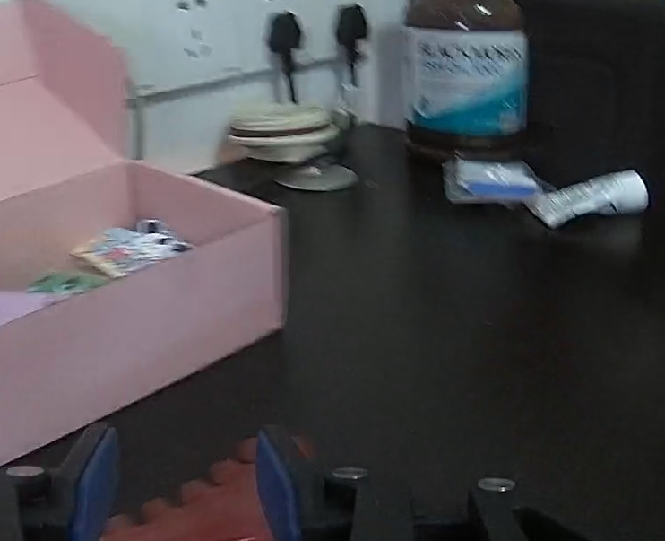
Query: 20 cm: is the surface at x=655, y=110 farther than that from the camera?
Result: yep
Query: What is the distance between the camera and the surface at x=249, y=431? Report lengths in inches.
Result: 9.4 in
